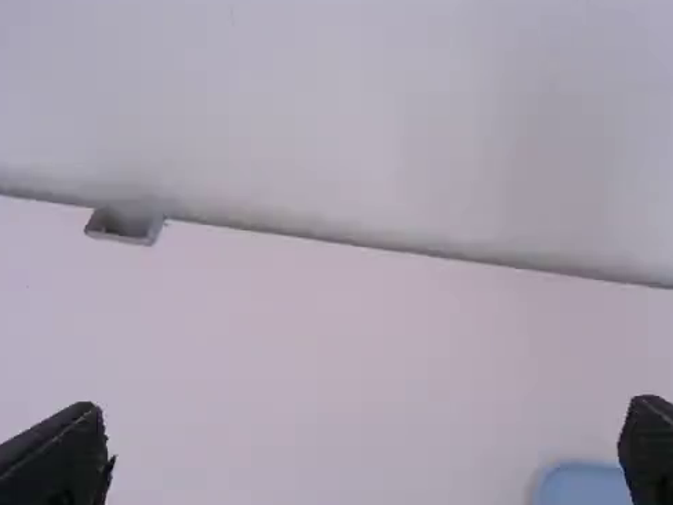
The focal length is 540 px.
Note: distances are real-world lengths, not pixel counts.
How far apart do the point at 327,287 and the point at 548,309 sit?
18.9 centimetres

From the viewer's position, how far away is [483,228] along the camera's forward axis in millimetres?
471

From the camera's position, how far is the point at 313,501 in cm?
36.5

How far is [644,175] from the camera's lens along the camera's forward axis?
0.393 metres

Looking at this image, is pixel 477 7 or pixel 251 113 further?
pixel 251 113

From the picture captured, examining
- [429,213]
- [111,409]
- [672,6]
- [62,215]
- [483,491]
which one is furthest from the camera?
[62,215]

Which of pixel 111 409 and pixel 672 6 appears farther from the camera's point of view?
pixel 111 409

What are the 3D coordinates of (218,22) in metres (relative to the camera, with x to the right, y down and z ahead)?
(-0.077, -0.150, 0.349)

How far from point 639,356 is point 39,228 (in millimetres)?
526

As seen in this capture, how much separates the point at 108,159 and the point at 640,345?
0.481 m

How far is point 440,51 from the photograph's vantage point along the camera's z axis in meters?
0.338

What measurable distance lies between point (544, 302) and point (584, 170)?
4.82 inches

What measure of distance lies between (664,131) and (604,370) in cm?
19.0

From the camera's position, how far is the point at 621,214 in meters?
0.429

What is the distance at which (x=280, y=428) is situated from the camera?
0.393 metres

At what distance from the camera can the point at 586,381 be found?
0.418 m

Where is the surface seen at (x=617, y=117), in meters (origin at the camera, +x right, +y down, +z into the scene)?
(0.192, -0.092, 0.355)

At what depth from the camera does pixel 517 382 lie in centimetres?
41.6

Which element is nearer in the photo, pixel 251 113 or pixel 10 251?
pixel 251 113

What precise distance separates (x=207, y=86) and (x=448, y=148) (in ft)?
0.605

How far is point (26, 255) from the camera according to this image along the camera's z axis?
18.65 inches

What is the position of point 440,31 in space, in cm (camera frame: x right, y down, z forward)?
(6.5, -13.7, 32.7)

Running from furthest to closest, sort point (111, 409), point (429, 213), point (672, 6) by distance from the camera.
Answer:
1. point (429, 213)
2. point (111, 409)
3. point (672, 6)
